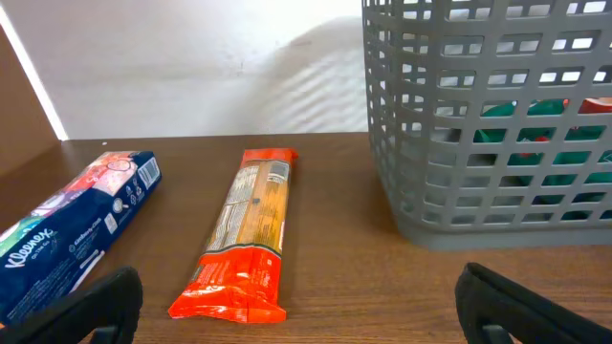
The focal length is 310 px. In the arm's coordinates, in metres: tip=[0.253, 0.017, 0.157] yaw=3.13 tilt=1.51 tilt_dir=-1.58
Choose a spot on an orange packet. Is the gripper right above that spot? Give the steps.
Orange packet: at (230, 292)
Going straight down, the gripper lands: below the picture
Offset right in the picture ≈ -0.069 m
Offset up in the picture ≈ 0.110 m
Picture right, in the arm's axes = (cos(yaw), sin(yaw)) = (cos(3.13), sin(3.13)) = (-1.000, 0.012)
Picture up, in the arm's axes = (-sin(yaw), cos(yaw)) = (-0.012, -1.000)
Move = offset right × picture right + offset up × picture up = -0.069 × (-1.000, 0.012) + 0.110 × (-0.012, -1.000) = (0.068, -0.111) m
Target = tip + move = (0.253, 0.017) + (0.068, -0.111) = (0.321, -0.094) m
Length of the move = √(0.068² + (-0.111)²) = 0.130 m
Lined up (within 0.02 m)? 0.130 ≥ 0.02, so no
